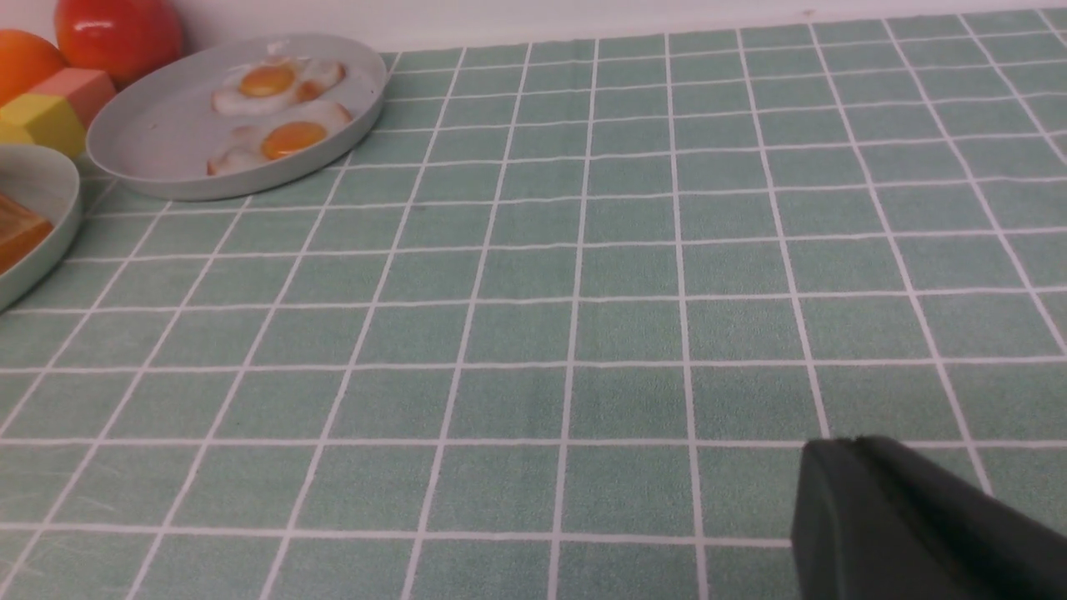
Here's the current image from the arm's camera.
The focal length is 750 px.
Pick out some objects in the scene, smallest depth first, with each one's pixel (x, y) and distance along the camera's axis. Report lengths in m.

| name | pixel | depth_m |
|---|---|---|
| brown bread slice | [22, 230] | 0.399 |
| white plate | [45, 182] | 0.454 |
| fried egg | [292, 131] | 0.465 |
| yellow block | [52, 122] | 0.473 |
| gray plate | [157, 135] | 0.490 |
| orange fruit | [27, 59] | 0.496 |
| fried egg | [272, 85] | 0.515 |

